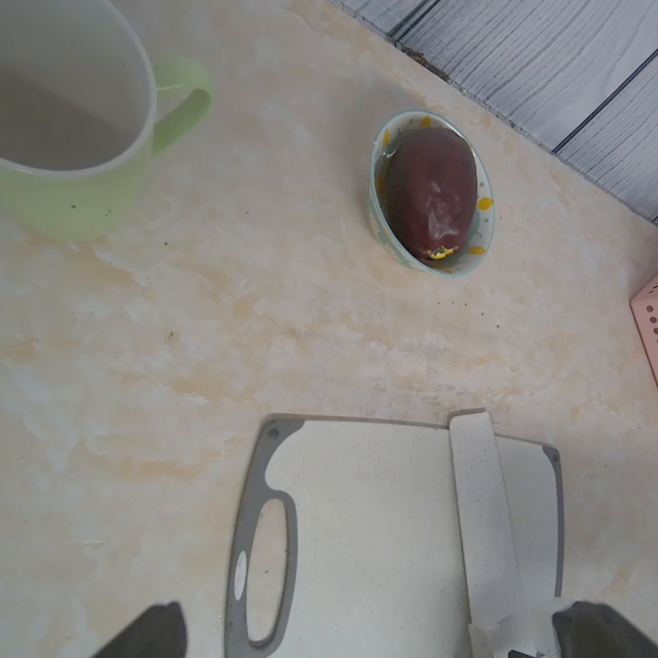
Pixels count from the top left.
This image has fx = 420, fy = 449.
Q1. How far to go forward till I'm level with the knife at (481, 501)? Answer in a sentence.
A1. The gripper's remaining advance to be level with the knife at (481, 501) is 238 mm.

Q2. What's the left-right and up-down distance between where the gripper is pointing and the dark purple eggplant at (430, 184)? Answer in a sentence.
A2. Centering the claw on the dark purple eggplant at (430, 184) means moving it 48 mm to the right and 66 mm up.

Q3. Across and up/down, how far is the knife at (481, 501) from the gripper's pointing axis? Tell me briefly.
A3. Shift 113 mm to the right and 192 mm down.

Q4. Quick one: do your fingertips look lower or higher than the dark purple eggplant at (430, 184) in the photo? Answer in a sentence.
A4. The fingertips are lower in the photo.

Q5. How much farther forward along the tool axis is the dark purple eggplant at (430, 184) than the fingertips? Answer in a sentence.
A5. Along the tool axis, the dark purple eggplant at (430, 184) sits beyond the tool tip by 259 mm.

